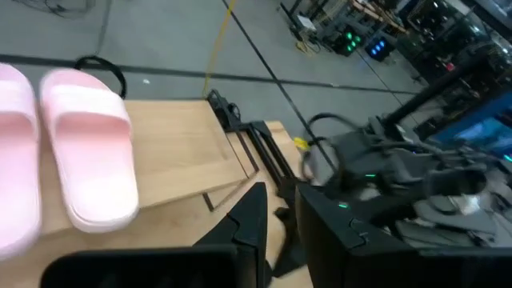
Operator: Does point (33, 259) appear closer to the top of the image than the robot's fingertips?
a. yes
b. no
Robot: b
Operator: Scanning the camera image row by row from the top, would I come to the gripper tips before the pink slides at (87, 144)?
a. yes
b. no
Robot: b
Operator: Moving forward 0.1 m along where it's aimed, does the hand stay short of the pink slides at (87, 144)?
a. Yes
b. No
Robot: a
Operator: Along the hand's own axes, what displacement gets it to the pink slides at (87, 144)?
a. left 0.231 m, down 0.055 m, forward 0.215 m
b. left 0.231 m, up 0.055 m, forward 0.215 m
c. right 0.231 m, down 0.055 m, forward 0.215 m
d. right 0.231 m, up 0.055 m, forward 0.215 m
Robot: a
